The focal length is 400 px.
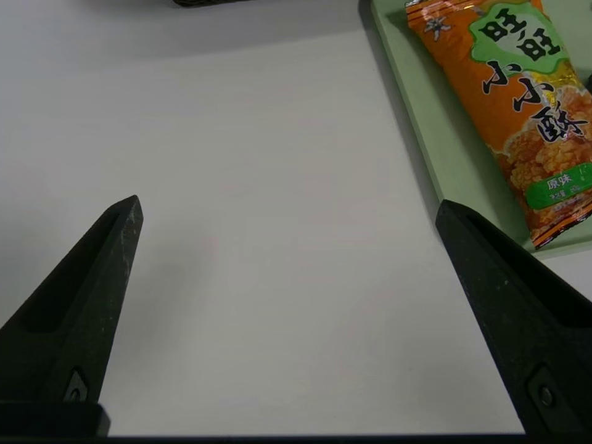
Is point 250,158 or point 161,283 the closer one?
point 161,283

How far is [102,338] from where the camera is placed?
86mm

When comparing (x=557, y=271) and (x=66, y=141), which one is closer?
(x=66, y=141)

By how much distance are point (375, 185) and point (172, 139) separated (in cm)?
16.1

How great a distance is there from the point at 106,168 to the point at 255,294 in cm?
14.6

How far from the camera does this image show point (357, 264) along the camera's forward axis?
293mm

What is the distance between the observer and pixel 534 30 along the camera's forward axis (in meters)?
0.316

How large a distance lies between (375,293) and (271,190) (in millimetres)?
106

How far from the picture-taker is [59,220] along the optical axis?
270 mm

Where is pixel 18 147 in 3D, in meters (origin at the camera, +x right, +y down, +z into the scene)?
(-0.210, -0.057, 0.281)

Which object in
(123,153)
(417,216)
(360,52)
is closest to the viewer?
(123,153)

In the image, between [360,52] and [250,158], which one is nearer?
[250,158]

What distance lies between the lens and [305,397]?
10.26 inches

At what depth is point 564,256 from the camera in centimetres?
32.0

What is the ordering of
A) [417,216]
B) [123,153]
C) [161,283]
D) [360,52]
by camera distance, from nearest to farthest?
[161,283]
[123,153]
[417,216]
[360,52]

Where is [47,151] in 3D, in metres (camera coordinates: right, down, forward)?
(-0.188, -0.054, 0.283)

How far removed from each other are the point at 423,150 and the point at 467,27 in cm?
10.4

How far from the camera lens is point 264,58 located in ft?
1.100

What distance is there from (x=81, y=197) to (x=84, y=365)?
236 millimetres

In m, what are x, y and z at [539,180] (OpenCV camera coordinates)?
(0.169, -0.029, 0.292)

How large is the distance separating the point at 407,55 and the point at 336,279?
20.8 cm

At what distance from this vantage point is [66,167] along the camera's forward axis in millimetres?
282

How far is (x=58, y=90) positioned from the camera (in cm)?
29.9
